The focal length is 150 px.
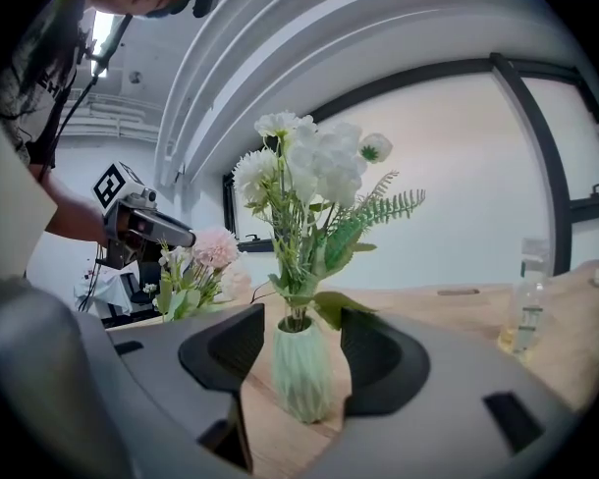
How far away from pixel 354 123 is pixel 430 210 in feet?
2.128

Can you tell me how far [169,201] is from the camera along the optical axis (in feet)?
5.827

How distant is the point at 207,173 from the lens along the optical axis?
1444mm

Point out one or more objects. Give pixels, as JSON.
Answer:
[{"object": "vase", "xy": [299, 375]}]

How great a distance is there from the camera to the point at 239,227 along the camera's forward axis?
1.552 metres

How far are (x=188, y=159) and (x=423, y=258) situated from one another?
242.4 centimetres

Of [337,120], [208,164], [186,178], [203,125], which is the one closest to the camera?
[337,120]

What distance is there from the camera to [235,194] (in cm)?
155.7

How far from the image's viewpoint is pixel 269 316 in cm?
35.5

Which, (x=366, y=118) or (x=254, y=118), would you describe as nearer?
(x=366, y=118)

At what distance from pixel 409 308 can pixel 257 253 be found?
4.077 feet

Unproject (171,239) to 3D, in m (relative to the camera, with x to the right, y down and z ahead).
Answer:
(-0.182, 0.002, 0.171)

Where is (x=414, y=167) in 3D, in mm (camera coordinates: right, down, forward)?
(563, -348, 573)

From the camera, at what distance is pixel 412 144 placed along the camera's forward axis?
0.557 m

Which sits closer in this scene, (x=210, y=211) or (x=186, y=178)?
(x=210, y=211)

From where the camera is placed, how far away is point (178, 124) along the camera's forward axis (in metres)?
1.521

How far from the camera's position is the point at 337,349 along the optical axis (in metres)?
0.212

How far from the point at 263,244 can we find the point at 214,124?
1162 mm
